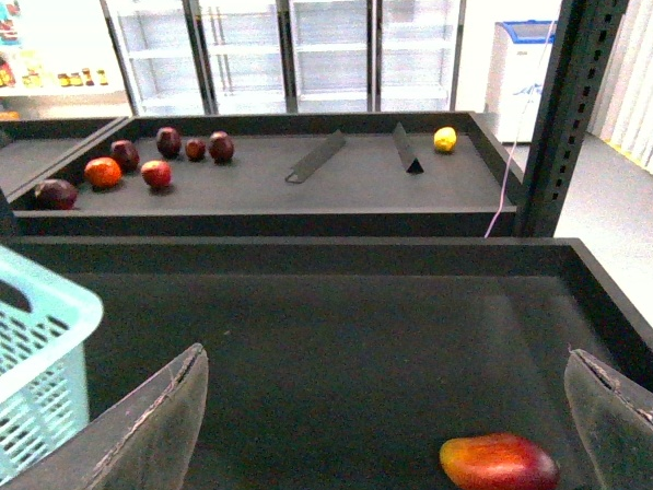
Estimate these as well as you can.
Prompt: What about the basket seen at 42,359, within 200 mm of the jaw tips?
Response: No

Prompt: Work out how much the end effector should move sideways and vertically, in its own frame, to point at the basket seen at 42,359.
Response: Left: 9 in, down: 6 in

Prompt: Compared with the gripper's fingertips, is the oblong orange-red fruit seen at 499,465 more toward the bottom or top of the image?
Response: Bottom

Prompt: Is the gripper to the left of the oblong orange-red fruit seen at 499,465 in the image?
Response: Yes

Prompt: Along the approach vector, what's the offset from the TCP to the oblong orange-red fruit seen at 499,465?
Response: 8 in

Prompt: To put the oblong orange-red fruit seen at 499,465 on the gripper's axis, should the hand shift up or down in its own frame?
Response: Down

